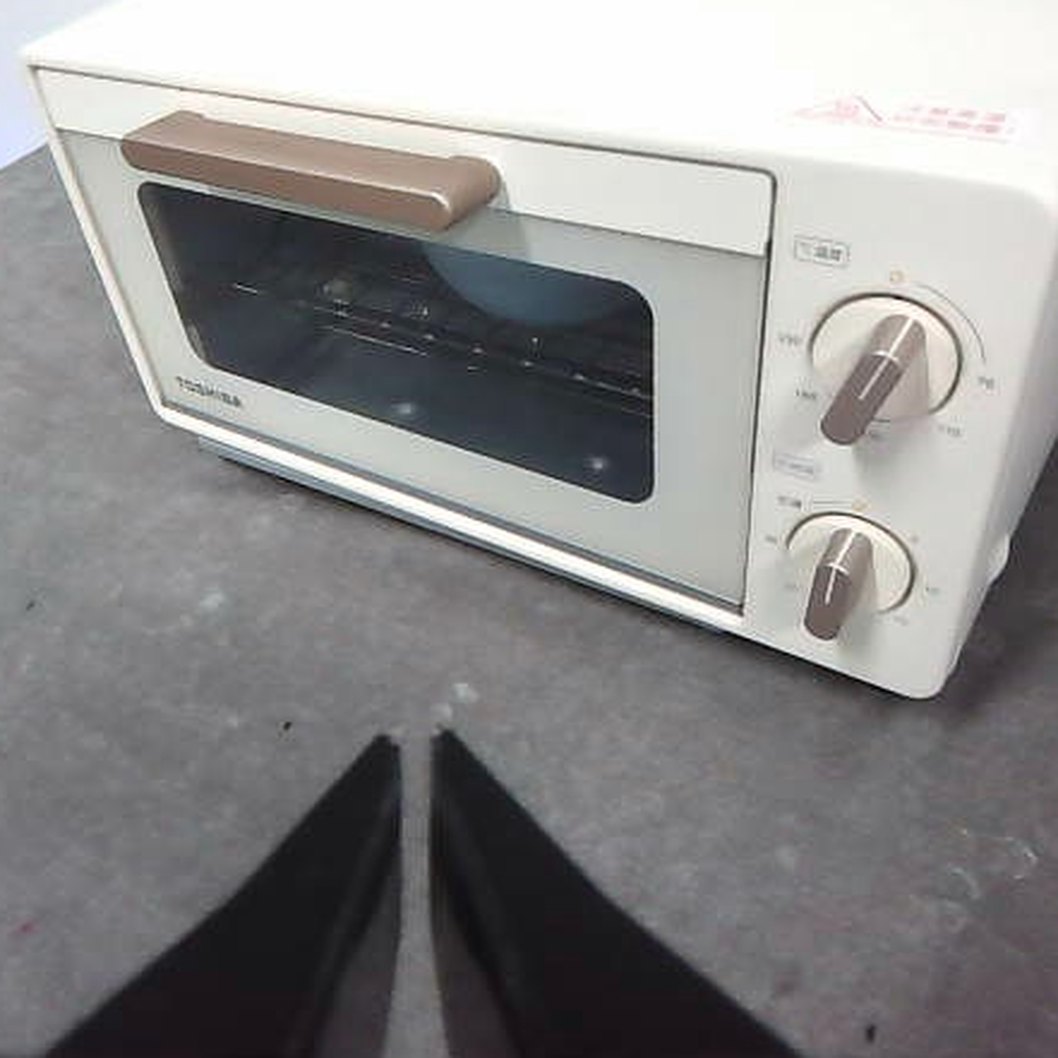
Which of the two, the knob @ 888,356 or the handle @ 430,193, is further from the camera?
handle
How wide is the knob @ 888,356 where the fingers would close on it? I need it in cm. No need to be exact. Digits only.
3
